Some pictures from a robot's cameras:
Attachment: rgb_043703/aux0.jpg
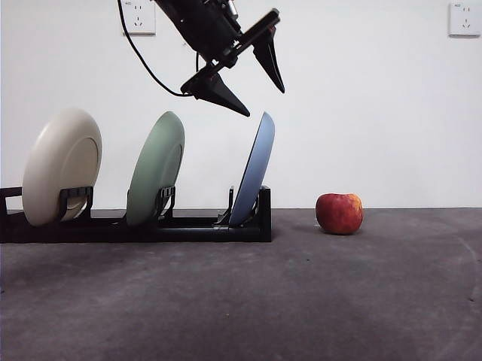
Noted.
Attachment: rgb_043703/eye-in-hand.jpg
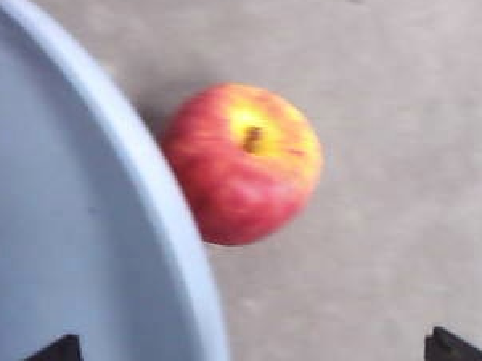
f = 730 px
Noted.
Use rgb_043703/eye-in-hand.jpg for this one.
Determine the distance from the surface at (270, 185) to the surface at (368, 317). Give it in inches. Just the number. 4.5
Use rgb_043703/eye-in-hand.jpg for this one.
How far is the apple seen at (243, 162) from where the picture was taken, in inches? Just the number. 12.9
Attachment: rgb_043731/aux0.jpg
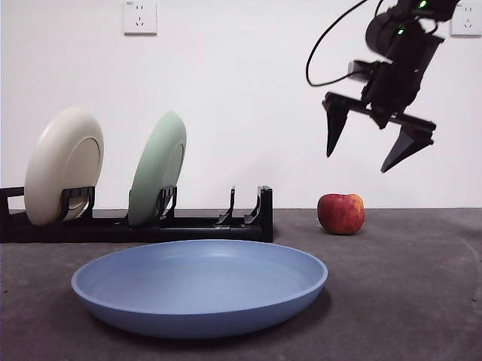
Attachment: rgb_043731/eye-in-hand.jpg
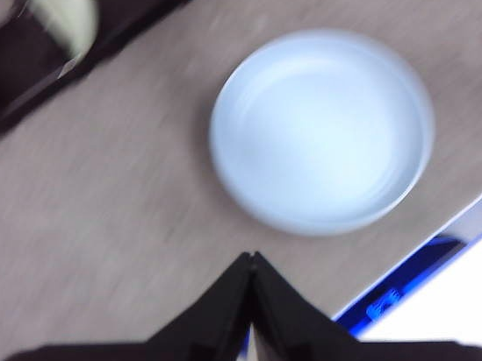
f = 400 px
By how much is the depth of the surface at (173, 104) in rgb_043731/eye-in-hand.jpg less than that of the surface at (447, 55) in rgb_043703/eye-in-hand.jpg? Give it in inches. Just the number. 3.3
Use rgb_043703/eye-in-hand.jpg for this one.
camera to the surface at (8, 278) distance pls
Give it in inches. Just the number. 8.8
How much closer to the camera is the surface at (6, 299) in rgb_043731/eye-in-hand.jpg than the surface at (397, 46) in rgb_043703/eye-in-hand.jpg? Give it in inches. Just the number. 3.9
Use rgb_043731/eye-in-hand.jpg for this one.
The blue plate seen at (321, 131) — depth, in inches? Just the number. 15.2
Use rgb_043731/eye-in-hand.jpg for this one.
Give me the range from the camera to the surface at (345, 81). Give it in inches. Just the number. 15.6
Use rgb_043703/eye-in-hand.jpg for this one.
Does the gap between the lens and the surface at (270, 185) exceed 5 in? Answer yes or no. Yes
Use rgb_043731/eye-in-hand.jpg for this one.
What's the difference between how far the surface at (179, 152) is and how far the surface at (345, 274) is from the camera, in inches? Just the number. 2.1
